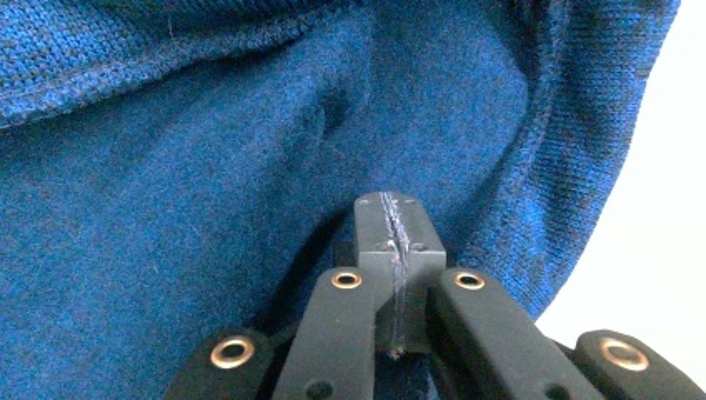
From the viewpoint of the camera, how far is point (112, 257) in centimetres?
9.3

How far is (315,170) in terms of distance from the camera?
10.7 centimetres

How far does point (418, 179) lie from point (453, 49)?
54mm

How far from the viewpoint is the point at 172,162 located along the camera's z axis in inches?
3.81

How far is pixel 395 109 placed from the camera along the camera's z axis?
0.400ft

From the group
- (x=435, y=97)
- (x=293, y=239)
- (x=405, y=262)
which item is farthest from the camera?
(x=435, y=97)

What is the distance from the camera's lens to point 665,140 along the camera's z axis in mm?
126

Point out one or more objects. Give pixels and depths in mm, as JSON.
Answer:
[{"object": "blue knit", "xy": [208, 167], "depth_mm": 96}]

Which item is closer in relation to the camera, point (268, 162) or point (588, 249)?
point (268, 162)

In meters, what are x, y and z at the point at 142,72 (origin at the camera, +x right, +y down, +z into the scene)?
(-0.057, -0.035, 0.098)

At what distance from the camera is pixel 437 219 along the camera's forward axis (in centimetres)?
10.5

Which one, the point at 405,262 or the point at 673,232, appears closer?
the point at 405,262

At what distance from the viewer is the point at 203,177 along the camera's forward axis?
0.10 m

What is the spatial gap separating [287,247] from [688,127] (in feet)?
0.47

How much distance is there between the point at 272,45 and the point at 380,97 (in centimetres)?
3.6

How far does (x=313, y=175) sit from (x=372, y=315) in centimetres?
5.4

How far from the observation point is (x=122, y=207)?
0.10 metres

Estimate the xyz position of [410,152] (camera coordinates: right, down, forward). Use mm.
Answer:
(17, -14, 109)
